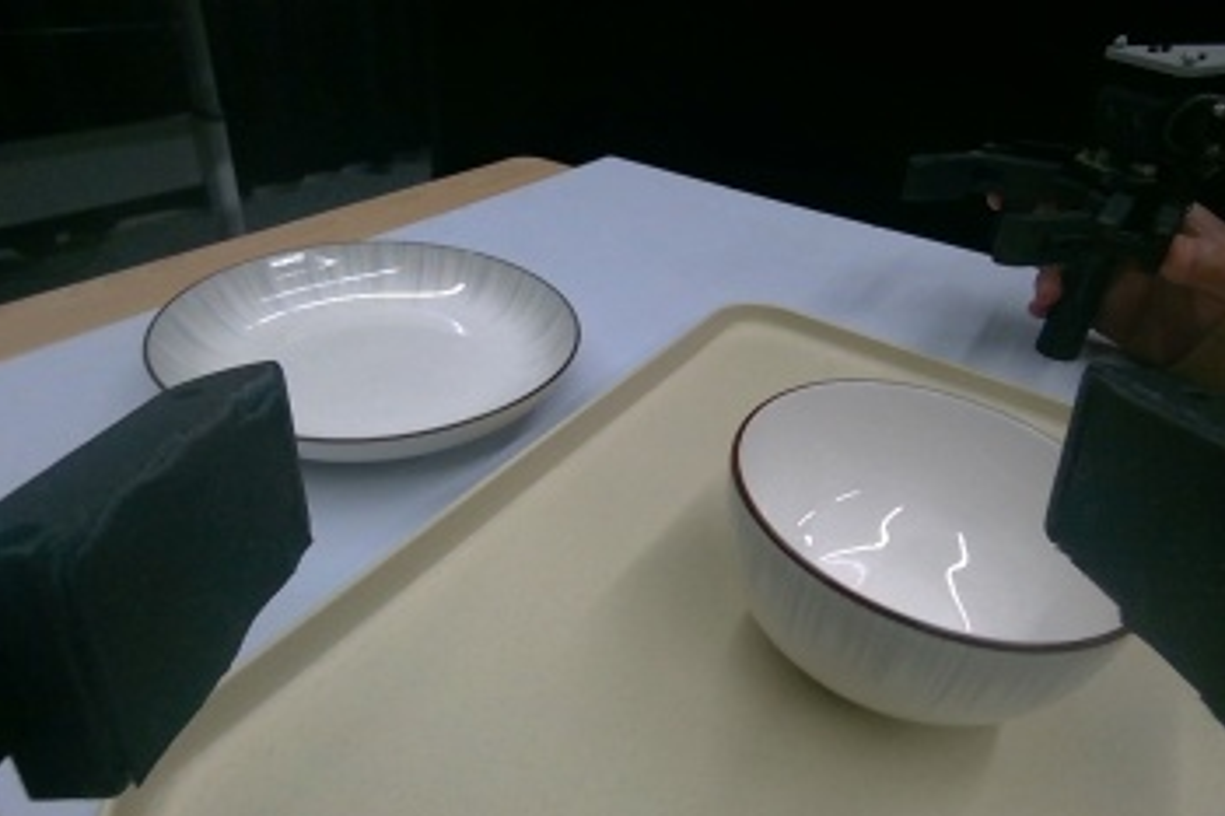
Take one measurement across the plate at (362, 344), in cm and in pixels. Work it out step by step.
Real span ≈ 17.5 cm
Edge pixels: (145, 351), (575, 351)
Apparent span = 575 - 145 = 430 px
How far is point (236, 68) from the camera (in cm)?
205.9
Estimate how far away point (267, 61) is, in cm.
211.8
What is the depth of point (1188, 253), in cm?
36.0
